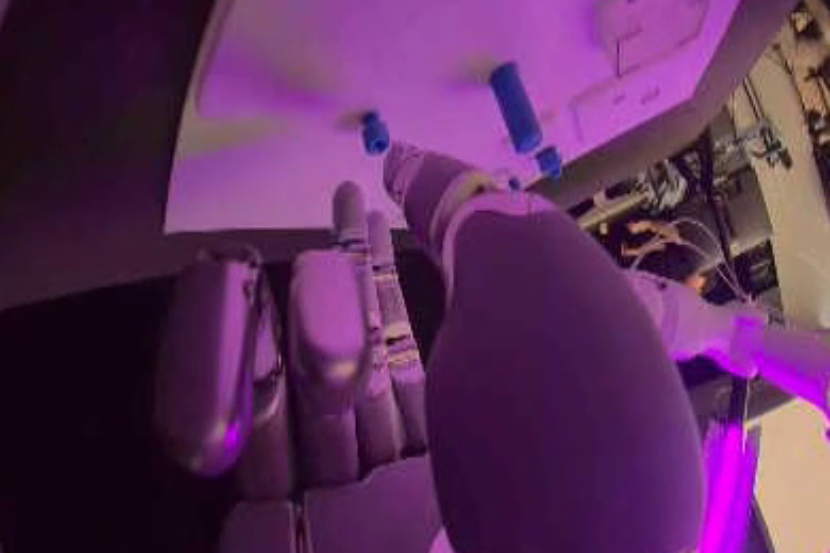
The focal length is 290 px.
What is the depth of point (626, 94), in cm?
21.6
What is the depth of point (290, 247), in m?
0.253
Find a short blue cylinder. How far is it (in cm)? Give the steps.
Pixel: (516, 107)
Edges: (500, 66), (531, 149)
Apparent size = sqrt((531 - 500)**2 + (149 - 66)**2) = 89 px
Actual size ~ 4.3 cm
Depth = focal length * actual size / apparent size = 290 * 4.3 / 89 = 14.0 cm
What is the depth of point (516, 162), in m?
0.283
